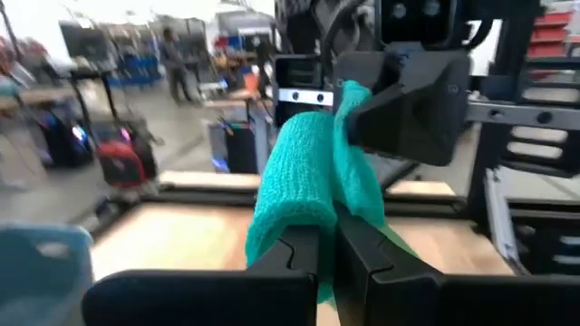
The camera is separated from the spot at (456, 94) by 14 cm.
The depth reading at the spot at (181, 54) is 500 cm.
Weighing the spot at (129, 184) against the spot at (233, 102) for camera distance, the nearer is the spot at (233, 102).
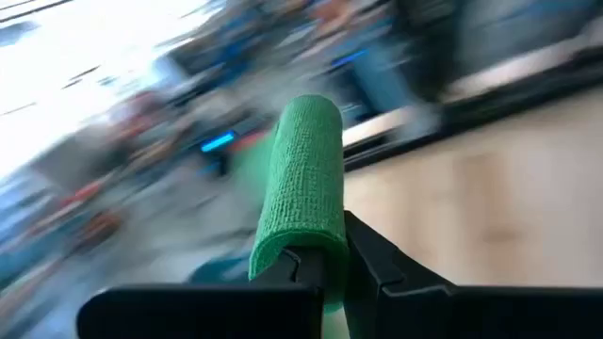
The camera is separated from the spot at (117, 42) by 275 cm.
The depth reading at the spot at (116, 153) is 298 cm.
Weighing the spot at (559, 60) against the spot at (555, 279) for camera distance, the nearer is the spot at (555, 279).
